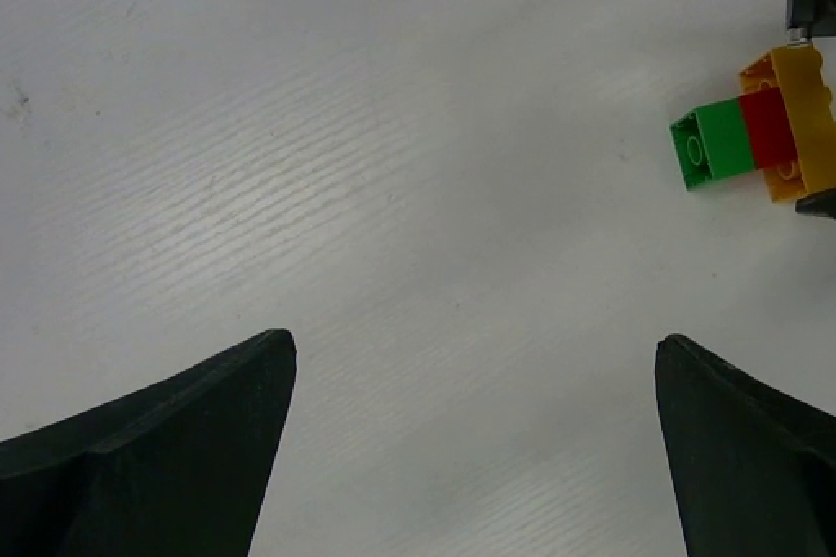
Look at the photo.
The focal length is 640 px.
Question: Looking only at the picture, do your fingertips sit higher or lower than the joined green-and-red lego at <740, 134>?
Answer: lower

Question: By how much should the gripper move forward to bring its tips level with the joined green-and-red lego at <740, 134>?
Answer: 12.7 centimetres

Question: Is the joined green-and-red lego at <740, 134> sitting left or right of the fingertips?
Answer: right

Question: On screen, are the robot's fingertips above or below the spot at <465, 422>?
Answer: above

